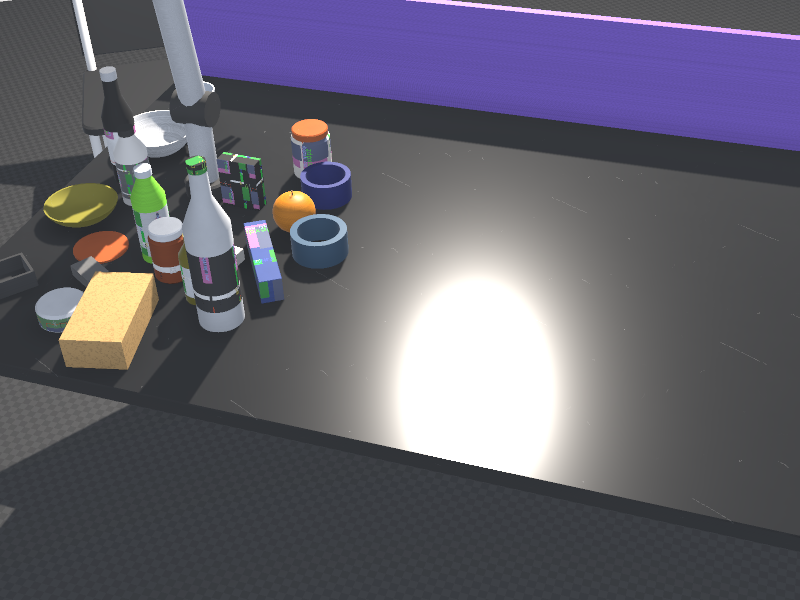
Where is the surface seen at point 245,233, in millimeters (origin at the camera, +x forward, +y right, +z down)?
(1974, -276, -119)

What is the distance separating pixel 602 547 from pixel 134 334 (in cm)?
127.4

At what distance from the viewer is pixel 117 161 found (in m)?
2.066

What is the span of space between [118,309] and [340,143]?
69.6 centimetres

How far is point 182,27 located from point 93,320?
53.3 centimetres

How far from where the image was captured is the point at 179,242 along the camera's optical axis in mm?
1870

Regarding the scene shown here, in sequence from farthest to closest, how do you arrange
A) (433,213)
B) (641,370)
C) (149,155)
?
(149,155) > (433,213) > (641,370)

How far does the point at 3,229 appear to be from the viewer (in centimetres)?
364.9

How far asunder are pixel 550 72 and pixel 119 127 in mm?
870

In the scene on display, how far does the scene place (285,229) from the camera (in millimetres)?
2004

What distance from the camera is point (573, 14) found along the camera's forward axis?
2193mm

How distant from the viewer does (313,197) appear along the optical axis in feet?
6.812

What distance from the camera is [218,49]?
2.497 m

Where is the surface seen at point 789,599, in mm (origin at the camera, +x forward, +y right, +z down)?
(2396, 844, 649)

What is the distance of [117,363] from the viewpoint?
5.688 feet

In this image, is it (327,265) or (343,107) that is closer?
(327,265)

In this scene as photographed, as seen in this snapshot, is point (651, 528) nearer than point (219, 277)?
No
